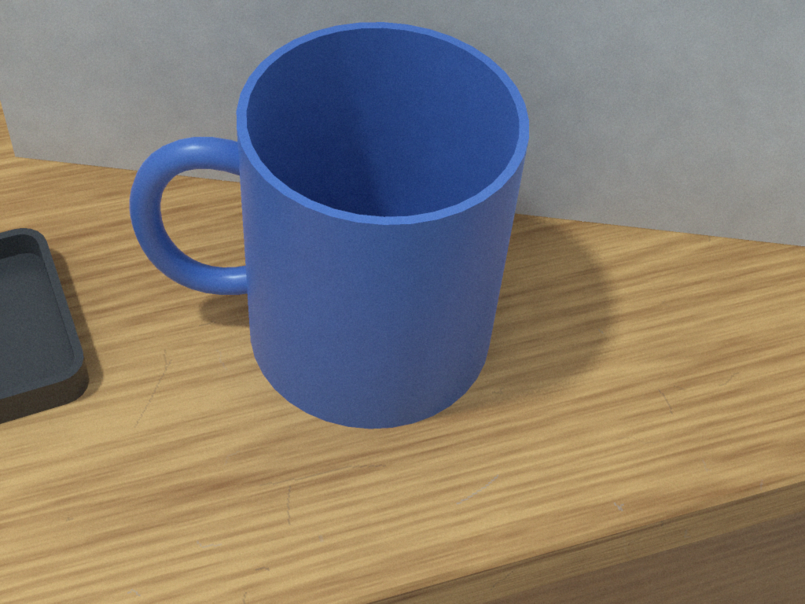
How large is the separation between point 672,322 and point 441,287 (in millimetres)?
127

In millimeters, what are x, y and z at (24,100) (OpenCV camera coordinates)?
(-144, -77, 467)

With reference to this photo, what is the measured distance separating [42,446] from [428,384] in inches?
5.16

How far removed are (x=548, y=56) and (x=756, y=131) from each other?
83mm

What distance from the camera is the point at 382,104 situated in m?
0.42

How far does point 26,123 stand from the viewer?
0.48m

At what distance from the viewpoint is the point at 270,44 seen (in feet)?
1.42

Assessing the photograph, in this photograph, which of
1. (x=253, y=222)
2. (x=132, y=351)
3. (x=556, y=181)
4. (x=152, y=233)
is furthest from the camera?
(x=556, y=181)

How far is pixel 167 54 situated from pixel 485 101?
124 millimetres

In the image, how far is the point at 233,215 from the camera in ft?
1.57

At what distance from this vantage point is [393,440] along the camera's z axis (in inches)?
16.52

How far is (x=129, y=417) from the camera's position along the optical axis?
1.375ft

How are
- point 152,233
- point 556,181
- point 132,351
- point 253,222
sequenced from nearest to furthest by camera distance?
1. point 253,222
2. point 152,233
3. point 132,351
4. point 556,181

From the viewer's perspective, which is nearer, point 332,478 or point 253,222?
point 253,222

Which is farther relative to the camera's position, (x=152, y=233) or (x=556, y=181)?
(x=556, y=181)

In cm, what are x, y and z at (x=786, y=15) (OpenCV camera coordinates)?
(12.6, -9.4, 40.3)

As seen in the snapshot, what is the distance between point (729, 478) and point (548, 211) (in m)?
0.13

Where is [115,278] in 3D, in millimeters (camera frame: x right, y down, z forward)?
(-107, -9, 456)

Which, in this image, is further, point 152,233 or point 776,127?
point 776,127

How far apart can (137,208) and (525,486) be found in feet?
0.52

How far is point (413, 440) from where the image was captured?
420mm

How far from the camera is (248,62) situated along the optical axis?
1.448ft

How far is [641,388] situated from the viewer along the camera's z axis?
17.29 inches
